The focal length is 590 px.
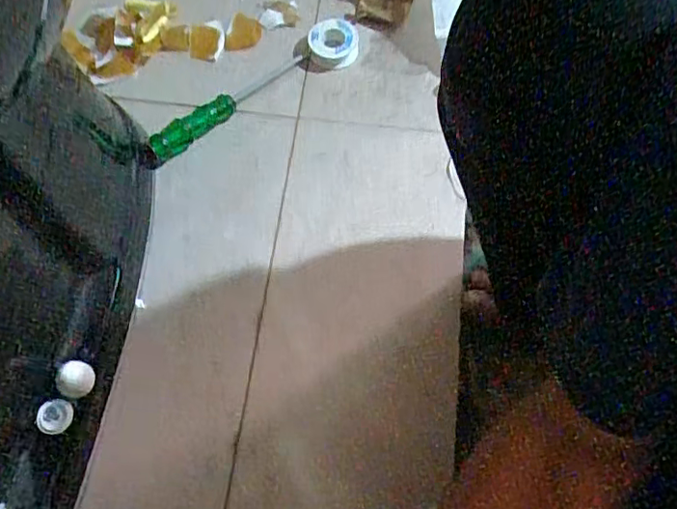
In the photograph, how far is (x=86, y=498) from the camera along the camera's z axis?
1.408ft

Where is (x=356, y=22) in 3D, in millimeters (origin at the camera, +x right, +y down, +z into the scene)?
(19, -246, 626)

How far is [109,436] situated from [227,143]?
0.284 meters

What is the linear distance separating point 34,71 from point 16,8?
0.054 m

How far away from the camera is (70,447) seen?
434 millimetres

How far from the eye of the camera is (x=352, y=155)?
562 mm

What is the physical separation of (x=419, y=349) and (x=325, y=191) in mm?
167

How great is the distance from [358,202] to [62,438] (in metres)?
0.311

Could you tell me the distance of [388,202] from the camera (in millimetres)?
547

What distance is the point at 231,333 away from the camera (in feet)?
1.647

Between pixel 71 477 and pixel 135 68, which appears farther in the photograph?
pixel 135 68

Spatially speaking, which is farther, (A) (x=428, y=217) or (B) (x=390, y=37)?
(B) (x=390, y=37)

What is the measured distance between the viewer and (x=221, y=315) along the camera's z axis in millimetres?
502

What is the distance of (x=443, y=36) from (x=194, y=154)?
272 millimetres

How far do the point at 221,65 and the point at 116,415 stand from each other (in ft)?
1.232

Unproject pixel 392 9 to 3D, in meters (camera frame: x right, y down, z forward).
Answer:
(0.060, -0.269, 0.647)

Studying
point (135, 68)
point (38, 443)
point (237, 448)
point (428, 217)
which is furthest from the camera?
point (135, 68)

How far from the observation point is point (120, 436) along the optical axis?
0.456 meters

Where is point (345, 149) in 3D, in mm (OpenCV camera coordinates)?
(7, -100, 561)

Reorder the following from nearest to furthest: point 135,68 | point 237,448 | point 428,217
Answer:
point 237,448 → point 428,217 → point 135,68

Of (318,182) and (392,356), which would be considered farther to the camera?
(318,182)

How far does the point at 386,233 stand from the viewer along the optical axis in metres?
0.532

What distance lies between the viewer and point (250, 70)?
637mm
